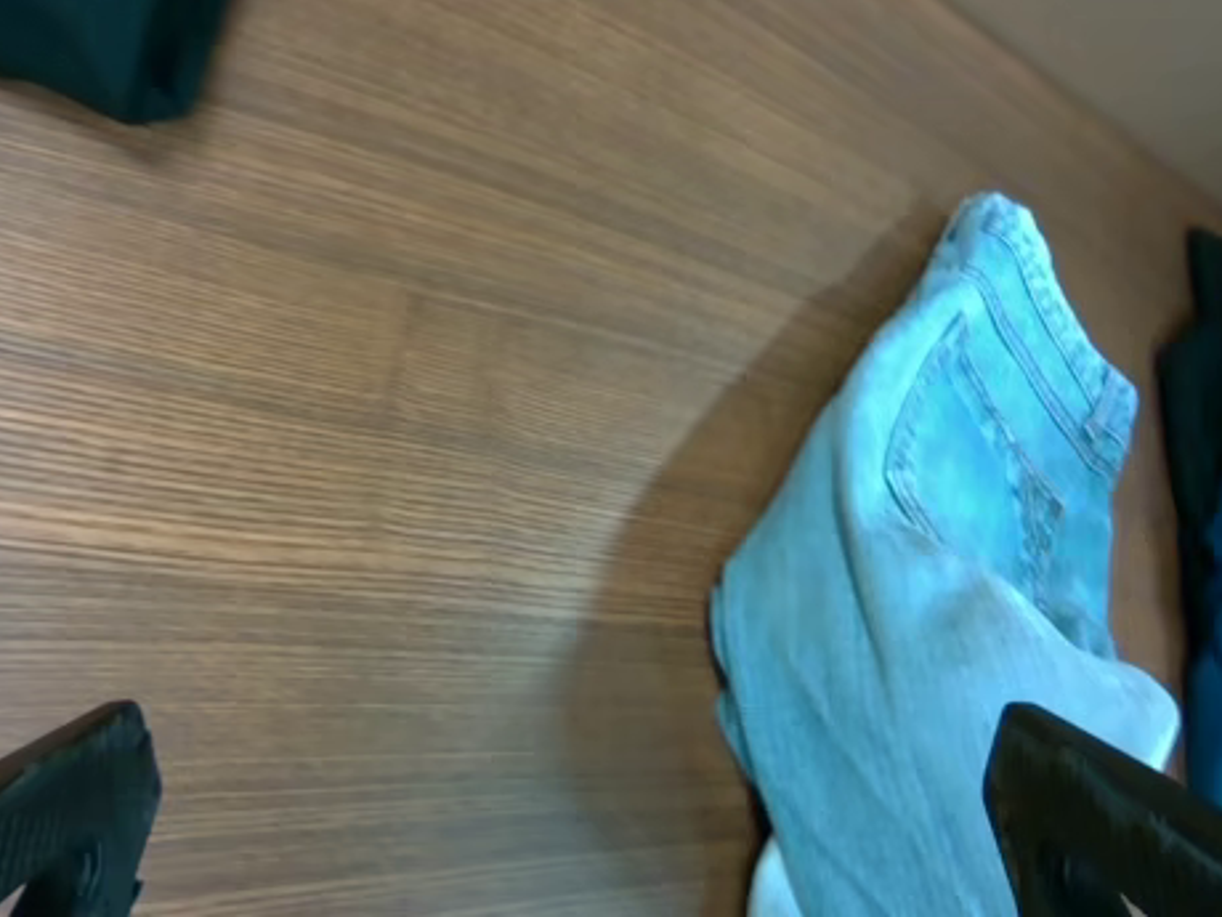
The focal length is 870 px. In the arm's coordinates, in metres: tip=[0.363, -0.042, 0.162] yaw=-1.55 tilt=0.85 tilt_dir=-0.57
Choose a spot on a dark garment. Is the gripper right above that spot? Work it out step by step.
Dark garment: at (94, 27)
Going straight down, the gripper lands at: (234, 672)
Offset right in the image ≈ -0.056 m
Offset up in the image ≈ 0.158 m
Image right, in the arm's axes = (cos(yaw), sin(yaw)) = (cos(-1.55), sin(-1.55)) = (0.021, -1.000)
Image up, in the arm's axes = (-sin(yaw), cos(yaw)) = (1.000, 0.021)
Move = offset right × image right + offset up × image up = -0.056 × (0.021, -1.000) + 0.158 × (1.000, 0.021) = (0.157, 0.059) m
Goal = tip + move = (0.363, -0.042) + (0.157, 0.059) = (0.520, 0.017) m
Distance to move = √(0.157² + 0.059²) = 0.168 m
Lined up (within 0.02 m)? 0.168 ≥ 0.02, so no
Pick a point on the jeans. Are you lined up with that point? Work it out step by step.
Jeans: at (909, 599)
Going straight down, the gripper lands at: (234, 672)
Offset right in the image ≈ 0.200 m
Offset up in the image ≈ 0.024 m
Image right, in the arm's axes = (cos(yaw), sin(yaw)) = (cos(-1.55), sin(-1.55)) = (0.021, -1.000)
Image up, in the arm's axes = (-sin(yaw), cos(yaw)) = (1.000, 0.021)
Move = offset right × image right + offset up × image up = 0.200 × (0.021, -1.000) + 0.024 × (1.000, 0.021) = (0.028, -0.199) m
Goal = tip + move = (0.363, -0.042) + (0.028, -0.199) = (0.391, -0.241) m
Distance to move = √(0.028² + (-0.199)²) = 0.201 m
Lined up (within 0.02 m)? 0.201 ≥ 0.02, so no
